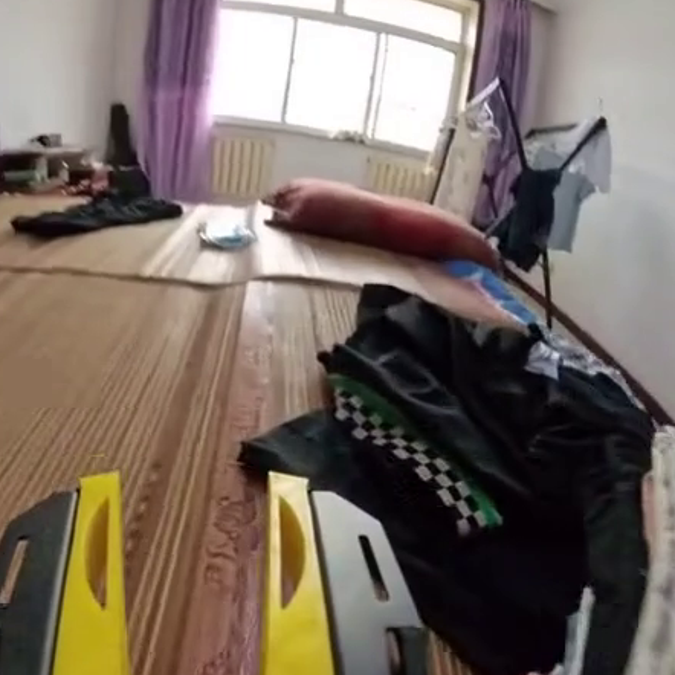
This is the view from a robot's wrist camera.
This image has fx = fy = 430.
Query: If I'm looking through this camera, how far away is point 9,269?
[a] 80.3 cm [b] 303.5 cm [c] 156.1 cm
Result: [a] 80.3 cm
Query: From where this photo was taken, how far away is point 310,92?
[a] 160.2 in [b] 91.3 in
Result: [a] 160.2 in
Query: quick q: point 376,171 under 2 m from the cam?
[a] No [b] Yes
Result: [a] No
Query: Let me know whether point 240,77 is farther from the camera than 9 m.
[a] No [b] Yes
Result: [a] No
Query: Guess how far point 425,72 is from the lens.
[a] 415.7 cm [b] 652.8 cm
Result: [a] 415.7 cm
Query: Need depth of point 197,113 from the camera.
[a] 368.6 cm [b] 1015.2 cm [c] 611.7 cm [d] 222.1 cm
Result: [a] 368.6 cm
